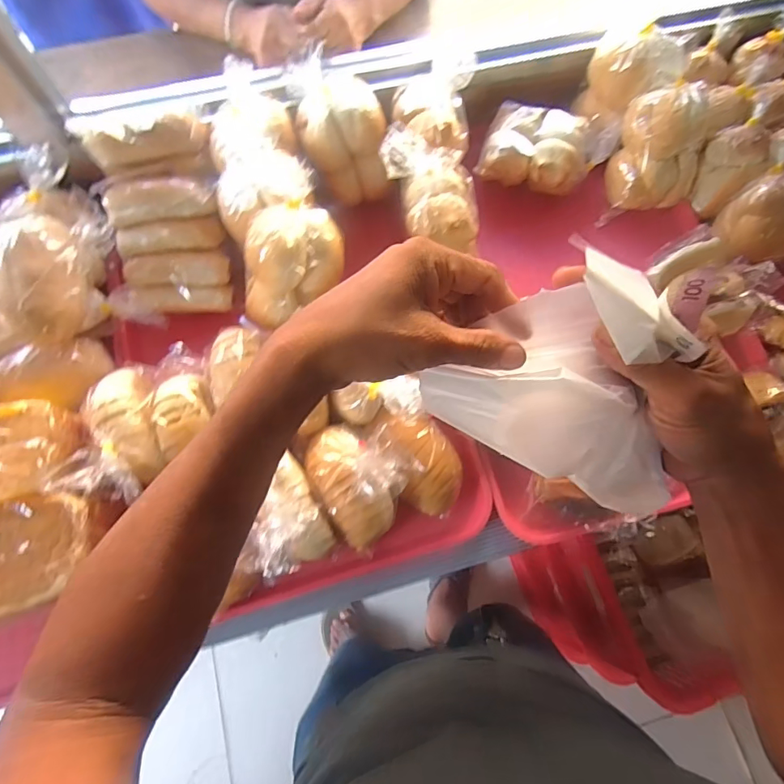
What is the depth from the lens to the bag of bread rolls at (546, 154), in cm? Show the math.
Edges: (488, 130), (609, 156)
Real size across the line of sight ≈ 17.6 cm
Size in pixels = √((609 − 488)² + (156 − 130)²) = 124 px
Focal length ≈ 480 px
Distance from the camera = focal length × real size / size in pixels = 480 × 17.6 / 124 = 68.1 cm
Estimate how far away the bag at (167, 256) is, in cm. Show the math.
Edges: (167, 176), (167, 314)
Real size across the line of sight ≈ 17.6 cm
Size in pixels = 314 − 176 = 138 px
Distance from the camera = focal length × real size / size in pixels = 480 × 17.6 / 138 = 61.2 cm
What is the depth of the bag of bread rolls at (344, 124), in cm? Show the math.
Edges: (315, 48), (372, 201)
Real size across the line of sight ≈ 21.2 cm
Size in pixels = √((372 − 315)² + (201 − 48)²) = 163 px
Distance from the camera = focal length × real size / size in pixels = 480 × 21.2 / 163 = 62.4 cm
